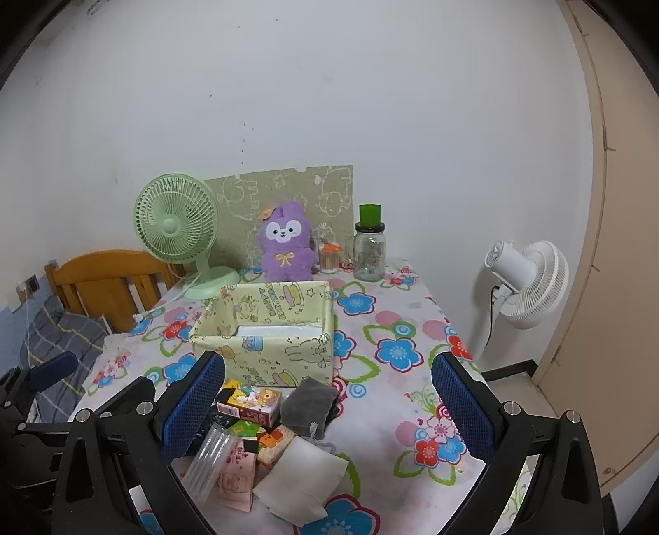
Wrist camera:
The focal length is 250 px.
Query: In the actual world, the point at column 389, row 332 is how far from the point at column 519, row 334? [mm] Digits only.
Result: 955
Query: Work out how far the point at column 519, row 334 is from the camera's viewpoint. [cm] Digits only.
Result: 93.7
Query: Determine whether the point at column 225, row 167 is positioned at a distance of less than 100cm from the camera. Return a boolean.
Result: True
